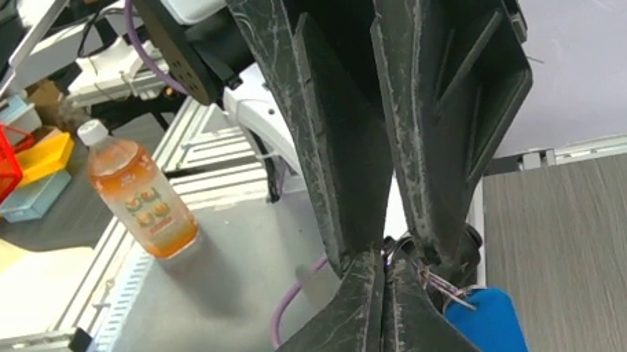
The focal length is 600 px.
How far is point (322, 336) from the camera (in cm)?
9.3
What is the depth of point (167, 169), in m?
1.002
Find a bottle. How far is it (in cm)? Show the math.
Position in the image: (129, 182)
Opposite edges: (85, 122), (180, 251)
Apparent size = √((180 - 85)² + (251 - 122)²) = 160 px
Real size ≈ 20.3 cm
Depth = focal length · real size / apparent size = 600 · 20.3 / 160 = 76.1 cm
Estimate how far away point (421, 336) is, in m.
0.093
